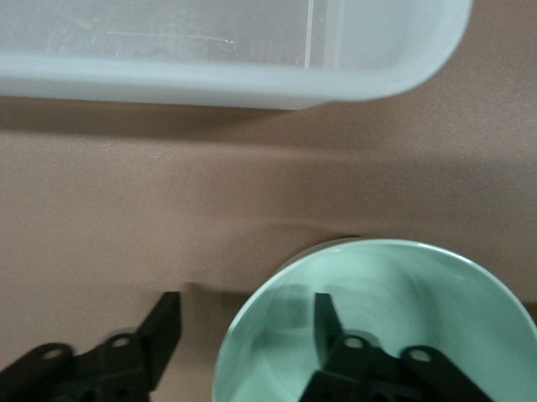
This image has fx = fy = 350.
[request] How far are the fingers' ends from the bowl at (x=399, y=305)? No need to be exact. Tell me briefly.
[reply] Measured at the fingertips, my distance to the bowl at (x=399, y=305) is 0.07 meters.
